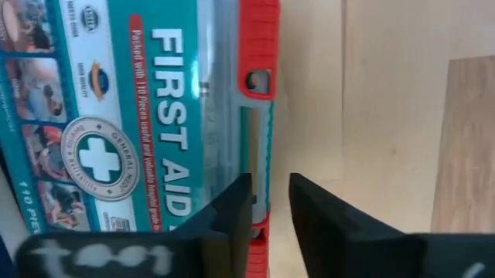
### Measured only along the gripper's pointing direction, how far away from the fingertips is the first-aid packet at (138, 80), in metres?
0.005 metres

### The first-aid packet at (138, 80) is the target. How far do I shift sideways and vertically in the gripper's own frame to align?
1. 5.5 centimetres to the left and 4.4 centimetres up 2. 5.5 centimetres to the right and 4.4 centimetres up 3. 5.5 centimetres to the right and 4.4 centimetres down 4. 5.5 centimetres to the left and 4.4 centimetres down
1

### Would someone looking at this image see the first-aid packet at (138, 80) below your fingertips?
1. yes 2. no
2

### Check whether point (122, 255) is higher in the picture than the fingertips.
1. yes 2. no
2

